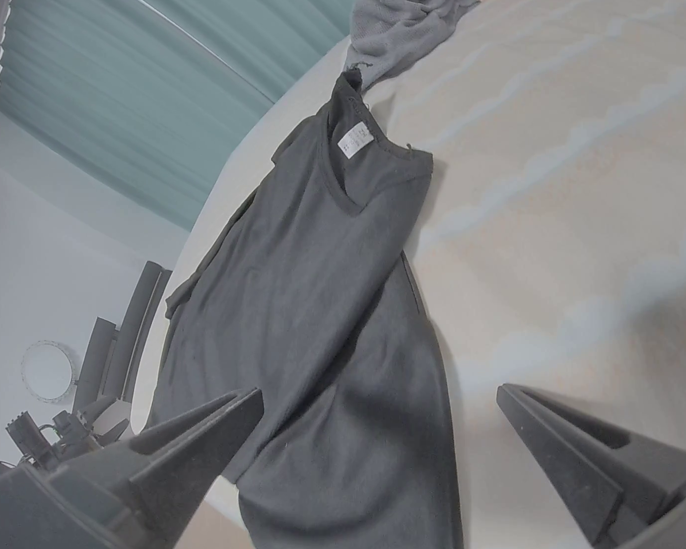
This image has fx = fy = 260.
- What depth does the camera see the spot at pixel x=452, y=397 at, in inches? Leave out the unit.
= 3.7
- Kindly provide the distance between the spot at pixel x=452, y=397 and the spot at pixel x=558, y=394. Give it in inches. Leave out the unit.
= 1.6
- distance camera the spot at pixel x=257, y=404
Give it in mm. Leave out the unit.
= 94
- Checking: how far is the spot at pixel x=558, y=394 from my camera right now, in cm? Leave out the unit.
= 6.6
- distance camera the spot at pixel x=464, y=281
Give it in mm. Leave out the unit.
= 111
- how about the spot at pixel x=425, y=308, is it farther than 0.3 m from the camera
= No
